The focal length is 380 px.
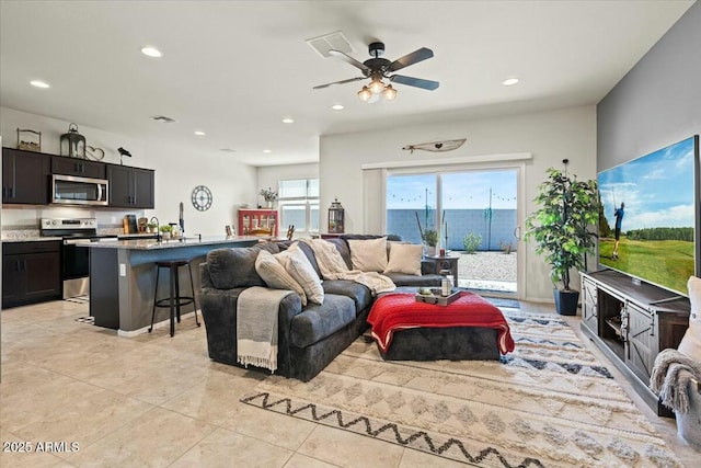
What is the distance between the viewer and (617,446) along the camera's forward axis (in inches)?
84.0

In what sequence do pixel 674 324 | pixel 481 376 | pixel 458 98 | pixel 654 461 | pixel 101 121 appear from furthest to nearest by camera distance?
pixel 101 121
pixel 458 98
pixel 481 376
pixel 674 324
pixel 654 461

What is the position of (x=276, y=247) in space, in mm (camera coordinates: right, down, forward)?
(-751, 134, 3867)

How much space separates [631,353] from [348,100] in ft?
12.6

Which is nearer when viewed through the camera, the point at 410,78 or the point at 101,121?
the point at 410,78

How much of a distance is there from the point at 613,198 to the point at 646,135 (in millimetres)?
635

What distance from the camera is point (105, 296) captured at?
4.12 meters

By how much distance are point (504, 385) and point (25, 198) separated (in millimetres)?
6138

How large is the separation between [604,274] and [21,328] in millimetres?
6198

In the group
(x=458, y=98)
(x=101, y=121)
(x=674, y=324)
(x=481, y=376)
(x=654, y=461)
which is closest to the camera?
(x=654, y=461)

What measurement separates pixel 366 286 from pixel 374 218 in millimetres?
2412

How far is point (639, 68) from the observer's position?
3.71 m

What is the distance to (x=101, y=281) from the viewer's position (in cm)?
417

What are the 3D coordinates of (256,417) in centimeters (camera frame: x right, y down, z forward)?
(-60, 116, 242)

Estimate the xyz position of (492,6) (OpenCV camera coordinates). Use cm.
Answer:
(106, -170, 285)

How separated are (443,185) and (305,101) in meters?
2.51

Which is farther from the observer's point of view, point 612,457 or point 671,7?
point 671,7

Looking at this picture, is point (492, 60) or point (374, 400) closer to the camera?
point (374, 400)

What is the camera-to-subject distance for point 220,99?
4754mm

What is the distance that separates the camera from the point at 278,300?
9.54 ft

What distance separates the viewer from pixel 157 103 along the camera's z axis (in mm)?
4914

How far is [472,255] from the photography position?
5977 millimetres

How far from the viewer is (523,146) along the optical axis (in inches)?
210
